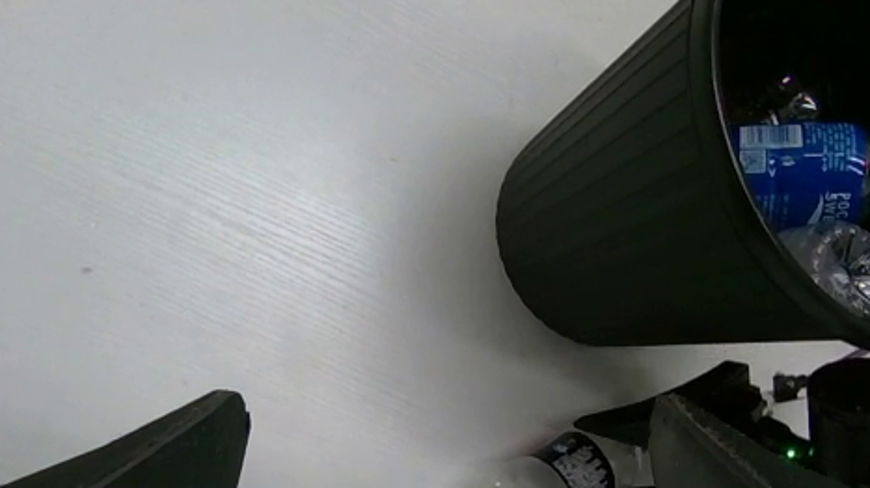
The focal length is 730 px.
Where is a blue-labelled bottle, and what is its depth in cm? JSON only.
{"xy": [813, 172], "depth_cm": 39.9}
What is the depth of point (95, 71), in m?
0.46
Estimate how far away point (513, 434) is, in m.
0.55
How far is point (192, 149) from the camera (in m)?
0.48
